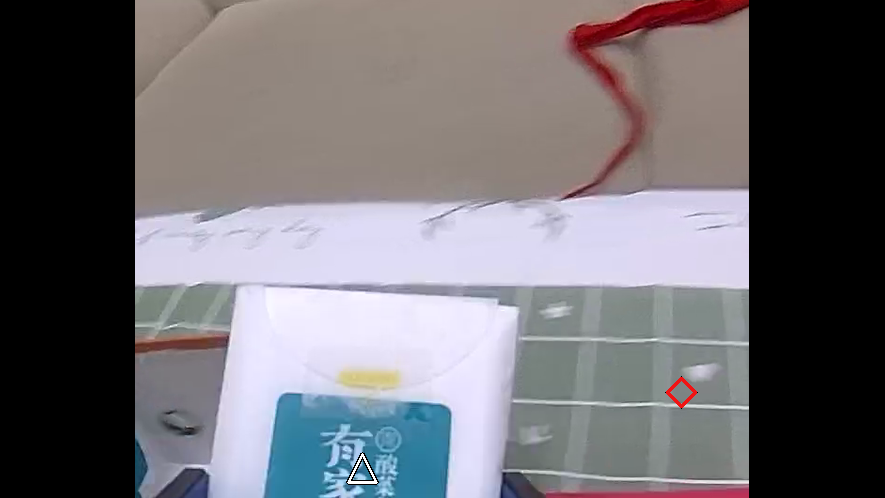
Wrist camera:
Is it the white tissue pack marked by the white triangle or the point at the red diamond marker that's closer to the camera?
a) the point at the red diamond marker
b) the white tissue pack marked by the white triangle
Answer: b
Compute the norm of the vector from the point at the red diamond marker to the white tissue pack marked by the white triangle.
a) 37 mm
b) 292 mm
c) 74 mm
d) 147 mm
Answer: b
